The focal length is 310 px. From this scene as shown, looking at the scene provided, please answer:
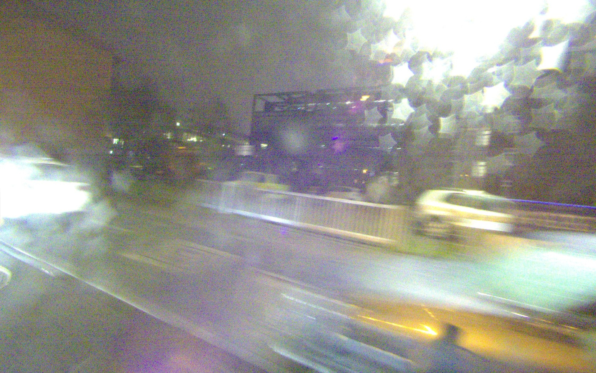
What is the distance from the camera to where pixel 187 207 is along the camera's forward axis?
459 inches

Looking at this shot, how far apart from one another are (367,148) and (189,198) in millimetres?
36459

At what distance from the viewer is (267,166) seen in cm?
5700

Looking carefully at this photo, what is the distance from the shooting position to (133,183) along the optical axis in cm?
1719

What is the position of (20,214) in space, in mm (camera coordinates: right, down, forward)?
(-5564, 380, 6103)

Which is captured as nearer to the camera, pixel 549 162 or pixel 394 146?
pixel 549 162

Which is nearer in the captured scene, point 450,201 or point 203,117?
point 450,201

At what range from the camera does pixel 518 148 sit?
36.4 meters

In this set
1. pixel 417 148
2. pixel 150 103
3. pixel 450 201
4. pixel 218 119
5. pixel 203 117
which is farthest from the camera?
pixel 203 117

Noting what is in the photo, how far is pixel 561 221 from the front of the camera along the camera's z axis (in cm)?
567

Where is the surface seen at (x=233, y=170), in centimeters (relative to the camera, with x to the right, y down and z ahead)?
(-393, -143, 1843)

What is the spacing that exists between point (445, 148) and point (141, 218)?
40499mm

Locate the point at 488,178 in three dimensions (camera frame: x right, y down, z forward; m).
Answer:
(23.03, -1.86, 37.40)

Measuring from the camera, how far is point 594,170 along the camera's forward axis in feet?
107

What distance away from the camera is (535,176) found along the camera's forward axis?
3542cm

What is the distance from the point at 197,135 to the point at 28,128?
85.7 ft

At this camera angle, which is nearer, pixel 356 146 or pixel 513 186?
pixel 513 186

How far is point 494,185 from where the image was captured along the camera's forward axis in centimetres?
3702

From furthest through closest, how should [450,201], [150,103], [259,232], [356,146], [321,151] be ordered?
[321,151]
[356,146]
[150,103]
[450,201]
[259,232]

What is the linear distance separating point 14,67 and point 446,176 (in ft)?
168

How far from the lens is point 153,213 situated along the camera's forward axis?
996 cm

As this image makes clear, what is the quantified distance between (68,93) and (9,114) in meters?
6.22

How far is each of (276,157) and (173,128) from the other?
691 inches
